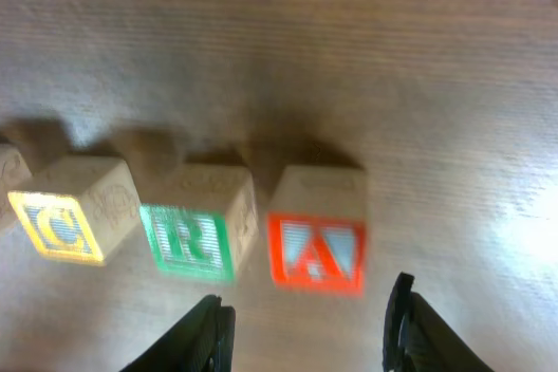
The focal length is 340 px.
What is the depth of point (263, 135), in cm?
12.3
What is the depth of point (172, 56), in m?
0.114
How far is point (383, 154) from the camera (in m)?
0.118
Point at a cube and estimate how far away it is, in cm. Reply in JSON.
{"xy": [75, 205], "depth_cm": 11.8}
